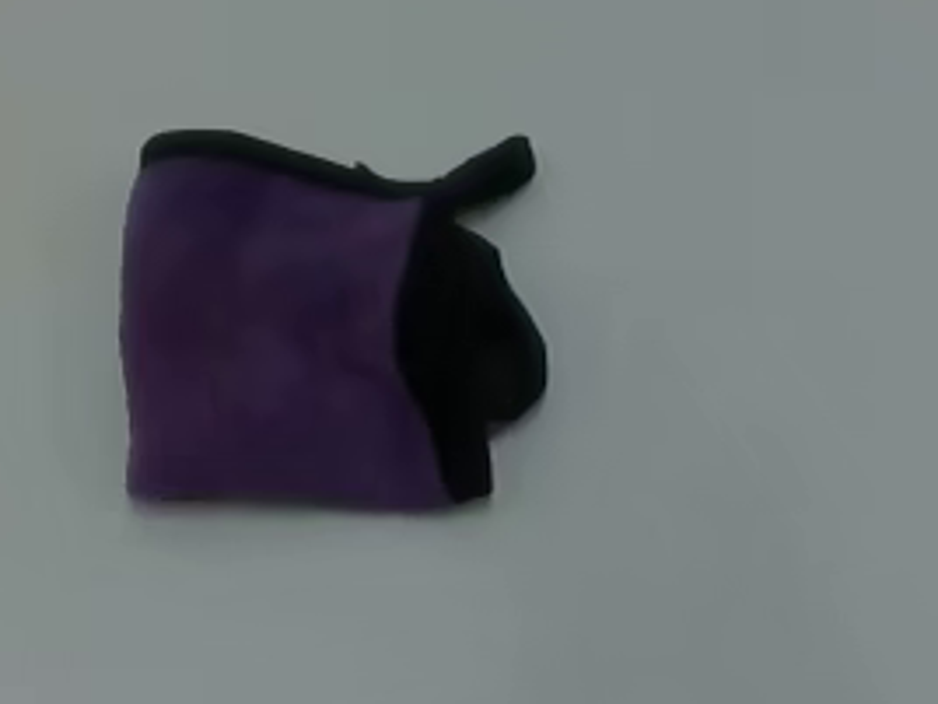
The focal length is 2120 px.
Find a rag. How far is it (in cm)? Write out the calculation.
Location: (327, 327)
Edges: (119, 317), (536, 327)
Size in pixels = √((536 - 119)² + (327 - 317)²) = 417 px
Real size ≈ 11.2 cm
Distance from the camera = focal length × real size / size in pixels = 2120 × 11.2 / 417 = 56.9 cm
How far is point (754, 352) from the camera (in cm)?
59.0
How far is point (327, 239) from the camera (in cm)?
58.0
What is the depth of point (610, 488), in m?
0.564
